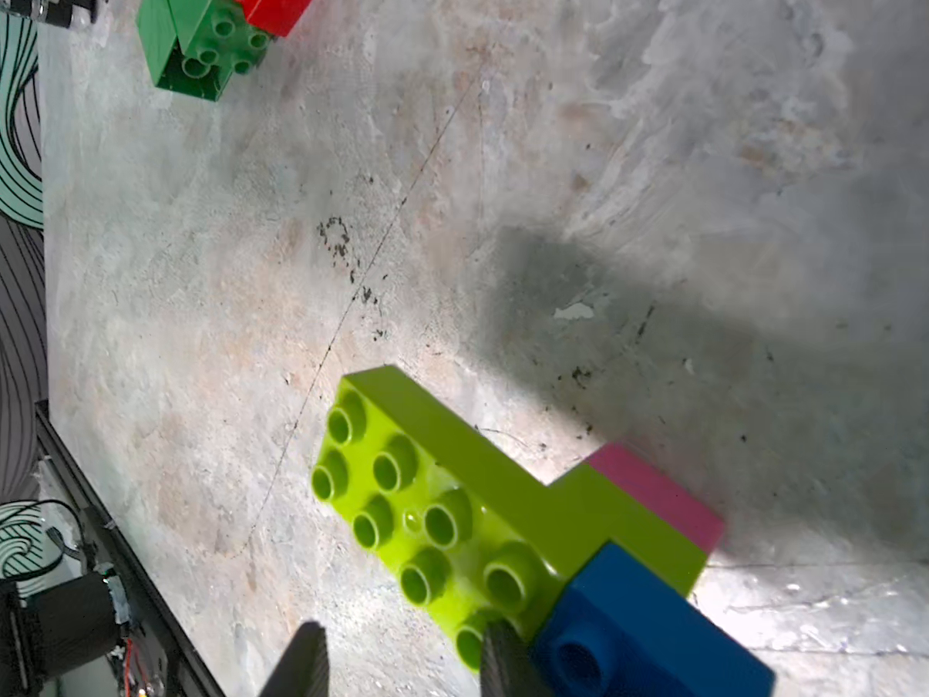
Question: If the camera were centred on the joined bricks @ [463, 506] and should pan to centre the blue brick @ [657, 667], which pan direction would be an error, right or left?
Answer: left

Question: Project the centers of the blue brick @ [657, 667] and the joined bricks @ [463, 506] onto the image's horizontal axis. Which end of the resulting interval, left or right, comes from the blue brick @ [657, 667]?
Answer: right

